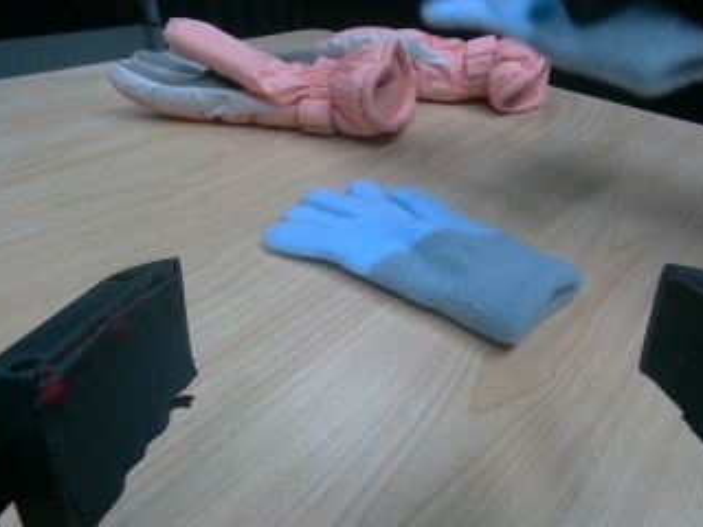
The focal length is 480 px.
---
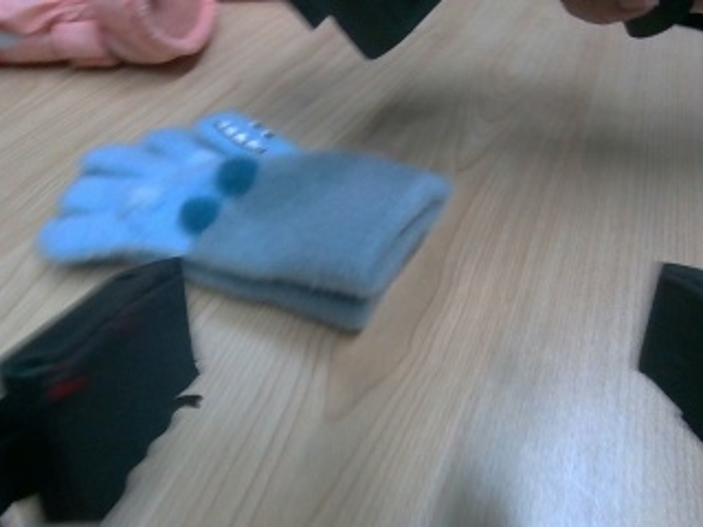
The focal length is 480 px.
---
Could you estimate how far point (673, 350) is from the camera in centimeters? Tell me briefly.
Depth: 8.2cm.

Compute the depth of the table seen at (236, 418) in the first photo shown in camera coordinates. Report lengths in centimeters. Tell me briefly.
14.8cm.

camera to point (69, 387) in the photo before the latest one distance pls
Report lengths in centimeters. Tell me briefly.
That's 6.1cm.

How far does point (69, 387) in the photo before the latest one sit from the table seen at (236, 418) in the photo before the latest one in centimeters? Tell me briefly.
Somewhere around 9.3cm.

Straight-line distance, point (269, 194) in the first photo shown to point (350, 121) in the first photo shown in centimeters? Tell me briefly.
roughly 8.3cm

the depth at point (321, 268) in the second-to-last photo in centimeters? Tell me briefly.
It's about 21.0cm away.

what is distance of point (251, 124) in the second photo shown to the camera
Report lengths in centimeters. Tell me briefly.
About 21.1cm.

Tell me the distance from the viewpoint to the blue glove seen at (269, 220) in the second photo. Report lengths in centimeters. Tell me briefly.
Looks like 16.2cm.

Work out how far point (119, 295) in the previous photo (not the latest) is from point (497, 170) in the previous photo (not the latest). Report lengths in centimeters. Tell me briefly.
Just about 26.3cm.

